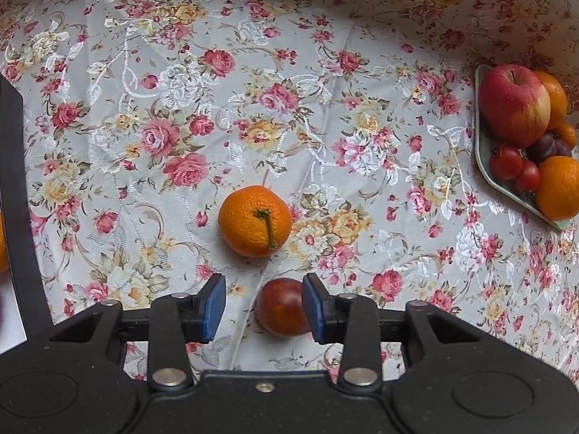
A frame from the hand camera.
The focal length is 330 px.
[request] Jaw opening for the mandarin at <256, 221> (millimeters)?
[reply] about 43 mm
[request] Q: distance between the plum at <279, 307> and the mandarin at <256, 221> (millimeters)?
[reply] about 50 mm
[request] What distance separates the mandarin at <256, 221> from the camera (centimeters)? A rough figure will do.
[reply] about 18 cm
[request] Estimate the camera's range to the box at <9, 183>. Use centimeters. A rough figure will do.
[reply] about 16 cm
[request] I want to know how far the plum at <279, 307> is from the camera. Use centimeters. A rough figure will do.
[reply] about 18 cm
